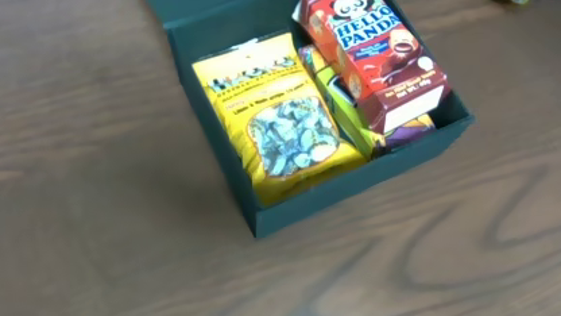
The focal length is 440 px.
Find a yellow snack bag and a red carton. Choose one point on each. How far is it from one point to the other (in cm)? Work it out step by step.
Yellow snack bag: pixel (293, 149), depth: about 39.1 cm
Red carton: pixel (395, 79), depth: about 34.7 cm
Gap across the image: about 9.5 cm
Depth gap = 39.1 - 34.7 = 4.4 cm
Total distance = sqrt(gap across the image^2 + depth gap^2) = sqrt(9.5^2 + 4.4^2) = 10.5 cm
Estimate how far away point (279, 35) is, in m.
0.428
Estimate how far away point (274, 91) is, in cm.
40.6
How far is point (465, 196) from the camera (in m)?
0.428
